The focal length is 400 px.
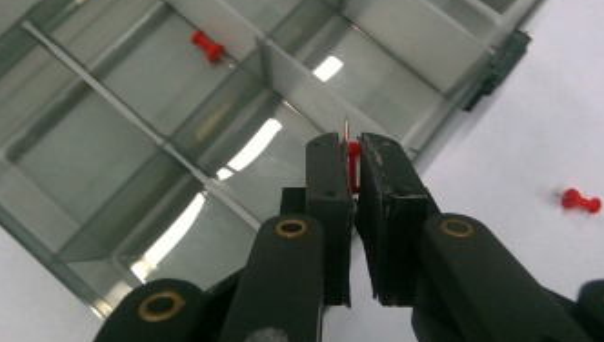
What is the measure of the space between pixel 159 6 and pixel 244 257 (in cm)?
11.7

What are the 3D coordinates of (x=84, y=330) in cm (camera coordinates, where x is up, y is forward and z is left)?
(-6.1, 15.4, 8.4)

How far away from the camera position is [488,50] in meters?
0.134

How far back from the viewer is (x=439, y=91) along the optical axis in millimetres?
175

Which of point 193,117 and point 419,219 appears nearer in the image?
point 419,219

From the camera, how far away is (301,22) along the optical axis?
0.491ft

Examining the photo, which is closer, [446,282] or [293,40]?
[446,282]

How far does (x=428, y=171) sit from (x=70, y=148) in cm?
15.2

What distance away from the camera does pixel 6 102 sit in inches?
6.53

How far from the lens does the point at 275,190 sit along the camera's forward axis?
166 mm

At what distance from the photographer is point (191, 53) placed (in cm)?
17.3

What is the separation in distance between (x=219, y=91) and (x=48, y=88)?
0.089m

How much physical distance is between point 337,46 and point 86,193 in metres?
0.124

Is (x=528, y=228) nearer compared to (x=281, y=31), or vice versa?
(x=281, y=31)

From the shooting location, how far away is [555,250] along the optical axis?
0.549 feet

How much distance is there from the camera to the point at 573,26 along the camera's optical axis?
0.186m

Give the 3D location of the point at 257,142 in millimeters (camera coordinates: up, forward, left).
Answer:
(12, 168, 19)

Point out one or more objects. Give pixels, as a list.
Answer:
- red pushpin (353,164)
